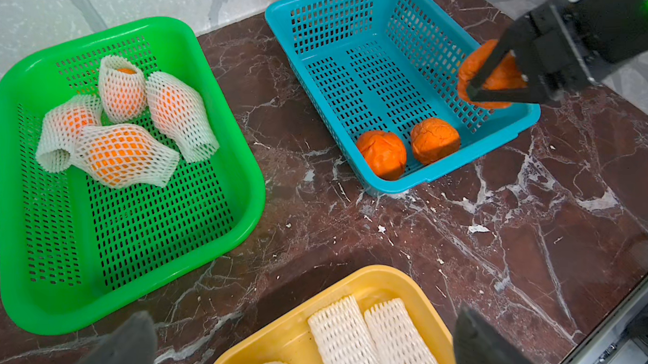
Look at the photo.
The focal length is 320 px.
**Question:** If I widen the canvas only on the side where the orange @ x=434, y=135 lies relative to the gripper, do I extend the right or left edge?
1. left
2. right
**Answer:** 2

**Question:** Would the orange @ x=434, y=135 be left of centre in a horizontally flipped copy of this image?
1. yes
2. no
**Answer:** 1

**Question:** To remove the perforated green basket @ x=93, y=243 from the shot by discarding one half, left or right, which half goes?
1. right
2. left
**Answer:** 2

